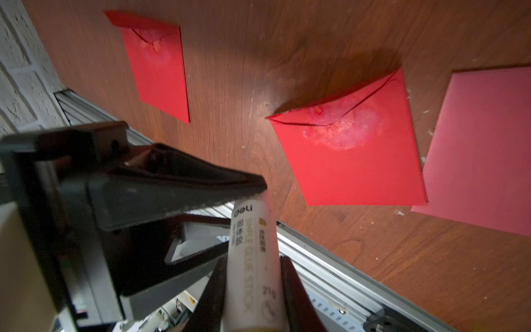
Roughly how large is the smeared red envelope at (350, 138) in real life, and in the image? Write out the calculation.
Actual size ≈ 11.2 cm
Edges: (334, 94), (375, 205)
Apparent size = sqrt((375 - 334)^2 + (205 - 94)^2) = 118 px
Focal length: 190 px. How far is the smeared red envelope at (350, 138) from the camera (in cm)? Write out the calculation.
Depth = focal length * actual size / apparent size = 190 * 11.2 / 118 = 18.0 cm
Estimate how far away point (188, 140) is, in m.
0.28
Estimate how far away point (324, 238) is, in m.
0.25
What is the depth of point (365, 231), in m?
0.21
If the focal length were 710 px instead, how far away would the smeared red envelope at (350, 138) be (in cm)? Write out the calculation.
Depth = focal length * actual size / apparent size = 710 * 11.2 / 118 = 67.4 cm
